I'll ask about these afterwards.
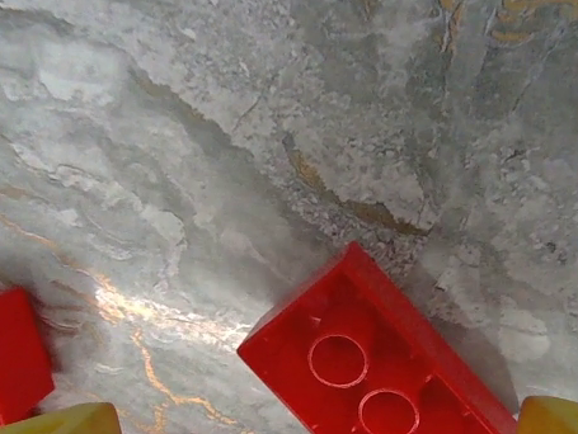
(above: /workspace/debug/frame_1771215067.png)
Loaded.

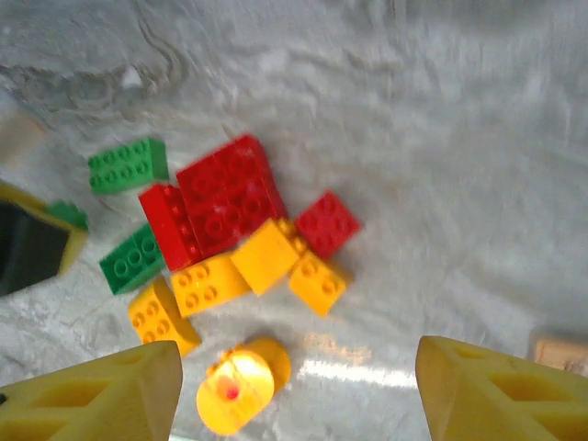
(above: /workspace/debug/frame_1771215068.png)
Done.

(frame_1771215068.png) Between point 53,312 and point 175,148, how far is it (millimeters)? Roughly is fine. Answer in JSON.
{"answer_mm": 196}
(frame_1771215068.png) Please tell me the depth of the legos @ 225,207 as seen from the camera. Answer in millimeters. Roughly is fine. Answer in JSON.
{"answer_mm": 249}
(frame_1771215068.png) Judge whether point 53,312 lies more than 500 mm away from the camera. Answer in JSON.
{"answer": false}
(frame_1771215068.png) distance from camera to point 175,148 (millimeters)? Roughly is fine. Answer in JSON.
{"answer_mm": 290}
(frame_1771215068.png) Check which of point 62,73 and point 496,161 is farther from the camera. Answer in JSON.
{"answer": "point 62,73"}
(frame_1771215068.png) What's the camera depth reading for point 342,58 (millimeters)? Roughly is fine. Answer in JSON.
{"answer_mm": 246}
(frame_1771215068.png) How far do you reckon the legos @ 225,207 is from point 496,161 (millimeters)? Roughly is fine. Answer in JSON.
{"answer_mm": 174}
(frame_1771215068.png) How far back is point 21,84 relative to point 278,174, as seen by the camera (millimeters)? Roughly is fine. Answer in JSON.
{"answer_mm": 96}
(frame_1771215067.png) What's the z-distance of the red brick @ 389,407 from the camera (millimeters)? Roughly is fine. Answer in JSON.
{"answer_mm": 103}
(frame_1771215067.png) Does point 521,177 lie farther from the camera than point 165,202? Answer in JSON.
{"answer": false}
